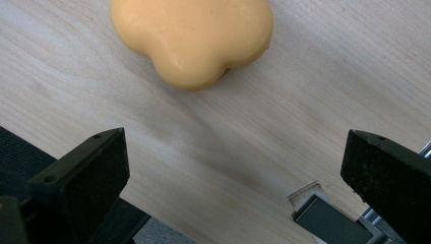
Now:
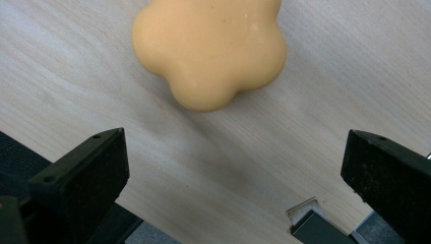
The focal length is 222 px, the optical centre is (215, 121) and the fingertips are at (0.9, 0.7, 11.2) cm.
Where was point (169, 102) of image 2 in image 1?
[158, 85]
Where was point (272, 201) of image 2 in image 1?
[272, 187]
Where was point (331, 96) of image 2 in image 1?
[329, 71]
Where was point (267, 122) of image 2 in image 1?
[262, 102]
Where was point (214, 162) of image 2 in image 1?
[210, 147]
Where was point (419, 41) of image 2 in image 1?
[422, 6]
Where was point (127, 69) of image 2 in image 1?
[116, 54]
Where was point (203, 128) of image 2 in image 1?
[195, 111]
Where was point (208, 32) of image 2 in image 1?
[187, 1]
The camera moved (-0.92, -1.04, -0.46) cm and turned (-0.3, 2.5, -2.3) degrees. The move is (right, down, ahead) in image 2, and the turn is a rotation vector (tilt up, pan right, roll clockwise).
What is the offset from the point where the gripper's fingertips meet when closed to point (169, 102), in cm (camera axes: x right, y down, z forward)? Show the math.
Match in image 1: (158, 85)
Lens distortion: small
Corrected for the turn = (158, 85) rotated by (0.3, -2.5, 2.3) degrees = (149, 81)
Disparity in y = 81 - 102 = -21 px
Pixels from centre = 81 - 121 = -40 px
Depth = (focal length · move down - pixels from centre · move ahead) / disparity = (222 · (-1.04) - (-40) · (-0.46)) / (-21) = (-230.88 - 18.4) / (-21) = -249.28 / (-21) = 11.9 cm
Right of the camera = (x - centre x) · depth / focal length = (169 - 215) · 11.9 / 222 = -2.5 cm
Down from the camera = (y - centre y) · depth / focal length = (102 - 121) · 11.9 / 222 = -1.0 cm
From the fingertips = (right, down, depth) - fingertips = (-2.5, -1.0, 11.9) - (0.9, 0.7, 11.2) = (-3.4, -1.7, 0.7) cm
Between the fingers? maybe
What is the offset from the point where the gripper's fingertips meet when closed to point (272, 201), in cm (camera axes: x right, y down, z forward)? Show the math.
Match in image 1: (272, 187)
Lens distortion: small
Corrected for the turn = (272, 187) rotated by (0.3, -2.5, 2.3) degrees = (259, 187)
Disparity in y = 187 - 201 = -14 px
Pixels from centre = 187 - 121 = 66 px
Depth = (focal length · move down - pixels from centre · move ahead) / disparity = (222 · (-1.04) - 66 · (-0.46)) / (-14) = (-230.88 - (-30.36)) / (-14) = -200.52 / (-14) = 14.3 cm
Right of the camera = (x - centre x) · depth / focal length = (272 - 215) · 14.3 / 222 = 3.7 cm
Down from the camera = (y - centre y) · depth / focal length = (201 - 121) · 14.3 / 222 = 5.2 cm
From the fingertips = (right, down, depth) - fingertips = (3.7, 5.2, 14.3) - (0.9, 0.7, 11.2) = (2.8, 4.5, 3.1) cm
Between the fingers? no
